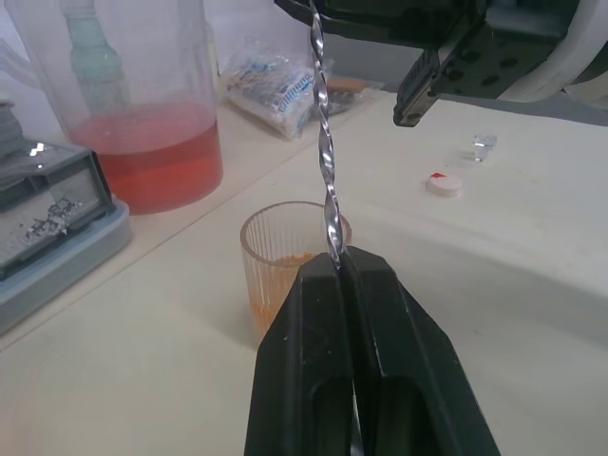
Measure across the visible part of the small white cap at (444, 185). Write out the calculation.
True size ≈ 3.8 cm
Edges: (427, 181), (460, 189)
Size in pixels = √((460 − 427)² + (189 − 181)²) = 34 px
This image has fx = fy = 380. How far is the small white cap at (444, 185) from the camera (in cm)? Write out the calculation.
Depth = focal length × true size ÷ size in pixels = 380 × 3.8 ÷ 34 = 42.5 cm
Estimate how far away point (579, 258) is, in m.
0.33
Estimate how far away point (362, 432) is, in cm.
6.5
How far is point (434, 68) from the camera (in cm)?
14.6
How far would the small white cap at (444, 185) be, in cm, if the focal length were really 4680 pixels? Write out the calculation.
Depth = focal length × true size ÷ size in pixels = 4680 × 3.8 ÷ 34 = 523.1 cm
